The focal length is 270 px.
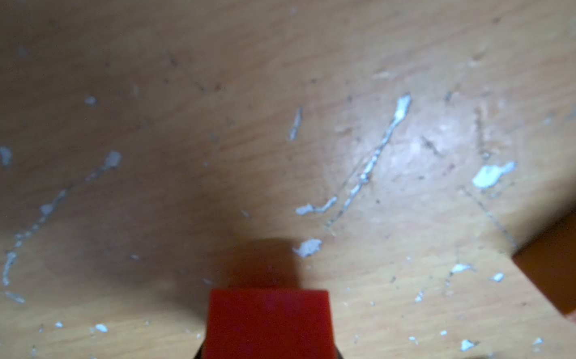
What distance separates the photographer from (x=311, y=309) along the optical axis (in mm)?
76

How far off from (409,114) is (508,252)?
6.2 centimetres

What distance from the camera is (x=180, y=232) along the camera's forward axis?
2.99 inches

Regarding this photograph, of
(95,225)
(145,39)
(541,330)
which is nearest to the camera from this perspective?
(145,39)

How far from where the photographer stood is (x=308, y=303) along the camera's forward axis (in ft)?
0.25

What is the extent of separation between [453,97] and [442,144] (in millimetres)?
11

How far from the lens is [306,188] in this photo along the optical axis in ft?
0.24

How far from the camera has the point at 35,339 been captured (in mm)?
96

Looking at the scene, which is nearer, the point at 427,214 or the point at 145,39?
the point at 145,39

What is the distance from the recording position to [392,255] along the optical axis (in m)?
0.09

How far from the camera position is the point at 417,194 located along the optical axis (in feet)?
0.25

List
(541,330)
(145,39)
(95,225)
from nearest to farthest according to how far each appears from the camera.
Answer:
1. (145,39)
2. (95,225)
3. (541,330)

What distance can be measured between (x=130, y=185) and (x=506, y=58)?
8.8 cm

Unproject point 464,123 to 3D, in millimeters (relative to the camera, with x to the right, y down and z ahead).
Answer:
(40, -12, 68)

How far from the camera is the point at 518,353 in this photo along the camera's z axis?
0.427 feet

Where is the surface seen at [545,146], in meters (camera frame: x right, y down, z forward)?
(0.062, -0.007, 0.073)

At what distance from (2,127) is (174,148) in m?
0.04

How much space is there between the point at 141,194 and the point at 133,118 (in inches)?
0.77

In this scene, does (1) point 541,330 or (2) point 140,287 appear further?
(1) point 541,330

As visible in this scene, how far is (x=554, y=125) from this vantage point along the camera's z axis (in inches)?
2.78

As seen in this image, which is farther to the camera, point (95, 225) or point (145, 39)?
point (95, 225)

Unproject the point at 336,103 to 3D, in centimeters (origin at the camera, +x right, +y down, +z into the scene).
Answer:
(1.0, -1.6, 6.2)
